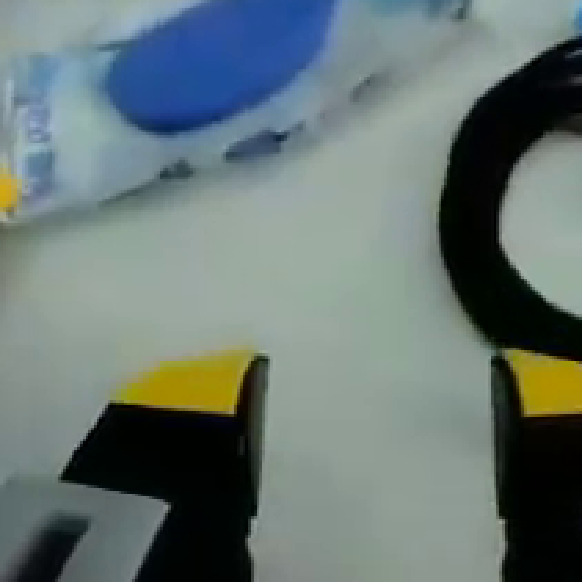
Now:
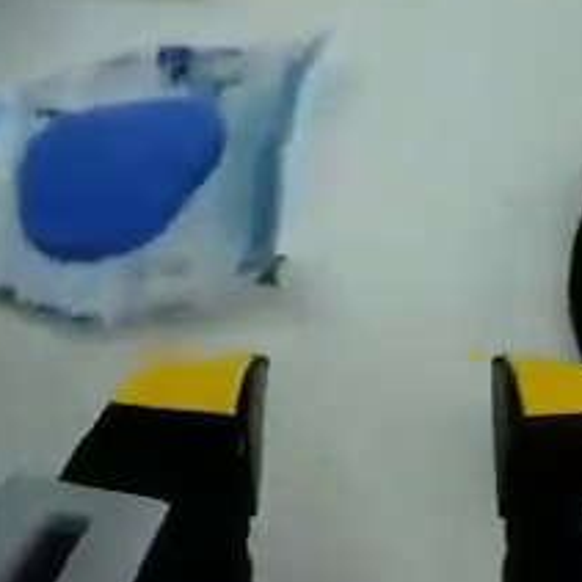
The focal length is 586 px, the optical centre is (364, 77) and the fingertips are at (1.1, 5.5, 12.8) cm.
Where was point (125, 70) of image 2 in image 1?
[67, 57]
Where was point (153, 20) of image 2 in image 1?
[96, 10]
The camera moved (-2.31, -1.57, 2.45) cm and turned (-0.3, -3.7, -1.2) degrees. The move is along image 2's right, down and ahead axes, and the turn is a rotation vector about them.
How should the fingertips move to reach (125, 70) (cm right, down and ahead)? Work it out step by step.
Same point in image 1: (67, 57)
Lens distortion: too large to triangulate
Depth ~ 26.7 cm
Right of the camera ~ -11.6 cm
Down from the camera ~ -0.4 cm
From the fingertips = (right, down, depth) - fingertips = (-11.6, -0.4, 26.7) - (1.1, 5.5, 12.8) = (-12.7, -5.9, 13.9) cm
Between the fingers? no
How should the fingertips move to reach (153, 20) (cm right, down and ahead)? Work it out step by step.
Same point in image 1: (96, 10)
Lens distortion: too large to triangulate
Depth ~ 30.2 cm
Right of the camera ~ -11.5 cm
Down from the camera ~ -3.1 cm
From the fingertips = (right, down, depth) - fingertips = (-11.5, -3.1, 30.2) - (1.1, 5.5, 12.8) = (-12.6, -8.6, 17.4) cm
Between the fingers? no
